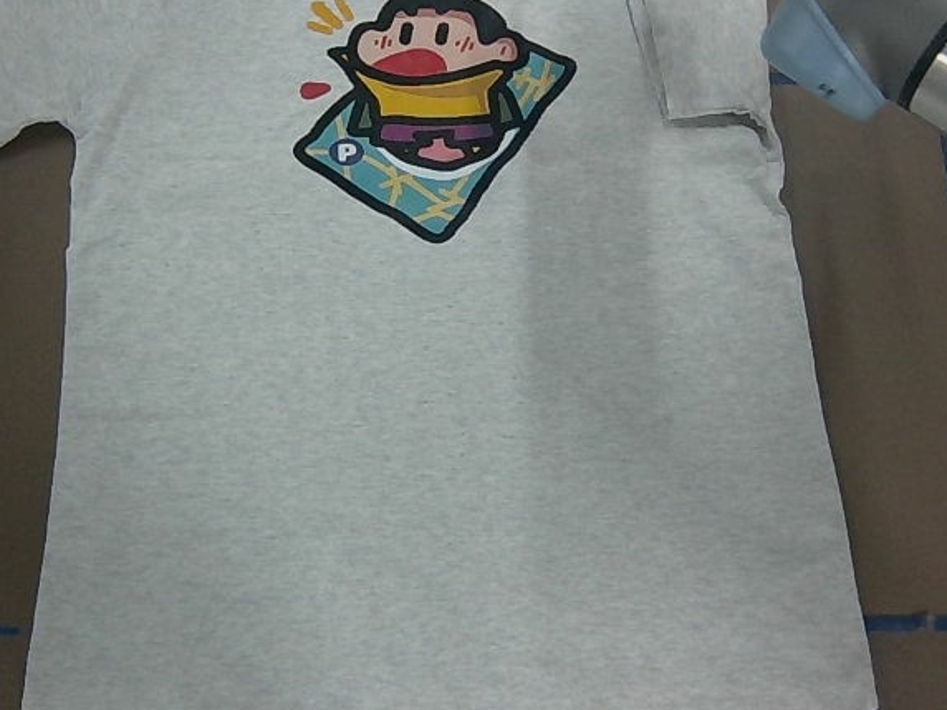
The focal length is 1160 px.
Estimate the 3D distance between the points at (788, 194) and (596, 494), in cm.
26.6
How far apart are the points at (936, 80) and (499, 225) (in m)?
0.351
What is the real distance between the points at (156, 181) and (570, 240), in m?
0.310
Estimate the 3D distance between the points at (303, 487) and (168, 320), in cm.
15.5
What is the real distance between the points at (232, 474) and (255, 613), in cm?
9.2
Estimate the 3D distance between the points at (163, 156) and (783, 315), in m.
0.470
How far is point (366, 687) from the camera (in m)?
0.739
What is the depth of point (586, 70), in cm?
90.0
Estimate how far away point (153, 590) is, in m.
0.758
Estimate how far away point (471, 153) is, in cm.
86.6
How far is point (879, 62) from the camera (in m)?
0.595
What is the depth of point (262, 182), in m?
0.863
